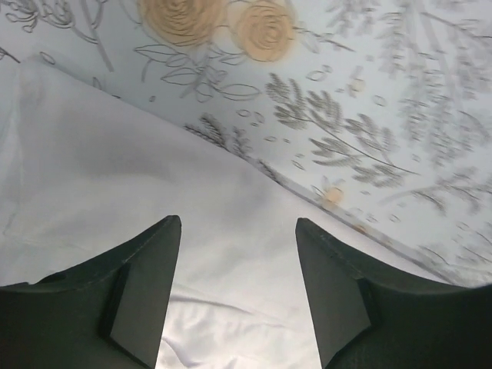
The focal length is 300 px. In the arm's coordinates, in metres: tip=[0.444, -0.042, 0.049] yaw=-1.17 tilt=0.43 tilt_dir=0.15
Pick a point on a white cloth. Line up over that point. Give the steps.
White cloth: at (94, 168)
Going straight down, the gripper lands at: (231, 192)
Offset right in the image ≈ -0.074 m
Offset up in the image ≈ 0.020 m
Image right, in the arm's axes = (cos(yaw), sin(yaw)) = (cos(-1.17), sin(-1.17)) = (0.390, -0.921)
Image up, in the arm's axes = (-sin(yaw), cos(yaw)) = (0.921, 0.390)
Move = offset right * image right + offset up * image up = -0.074 * (0.390, -0.921) + 0.020 * (0.921, 0.390) = (-0.010, 0.076) m
Target = tip + move = (0.444, -0.042) + (-0.010, 0.076) = (0.434, 0.034) m
Distance to move = sqrt((-0.010)^2 + 0.076^2) = 0.077 m
Lined up before the move (within 0.02 m)? 0.077 >= 0.02, so no
